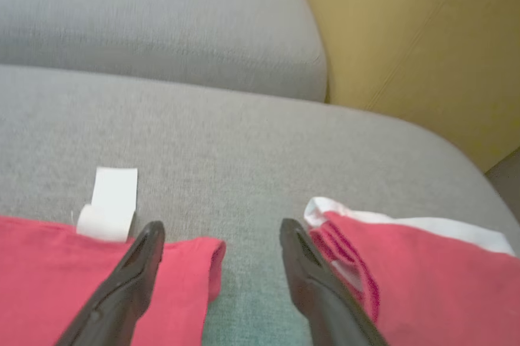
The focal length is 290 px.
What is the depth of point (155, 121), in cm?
22.1
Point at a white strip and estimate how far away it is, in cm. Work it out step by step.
Position in the image: (112, 203)
Edge pixels: (91, 196), (135, 208)
Size in pixels = √((135 - 91)² + (208 - 196)²) = 46 px
True size ≈ 2.7 cm
Distance from the camera = focal length · true size / size in pixels = 290 · 2.7 / 46 = 17.0 cm
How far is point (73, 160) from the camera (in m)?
0.183
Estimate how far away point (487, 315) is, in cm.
14.0
